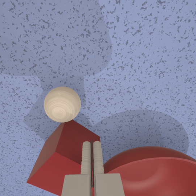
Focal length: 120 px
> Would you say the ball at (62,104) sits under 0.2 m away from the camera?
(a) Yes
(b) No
a
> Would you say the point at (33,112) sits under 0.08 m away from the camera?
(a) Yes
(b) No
b
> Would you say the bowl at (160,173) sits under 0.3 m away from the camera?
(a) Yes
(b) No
a
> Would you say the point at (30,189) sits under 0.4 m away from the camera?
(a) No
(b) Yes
b
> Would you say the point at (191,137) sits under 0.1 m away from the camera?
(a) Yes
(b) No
b
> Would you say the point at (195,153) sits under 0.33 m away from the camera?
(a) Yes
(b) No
a
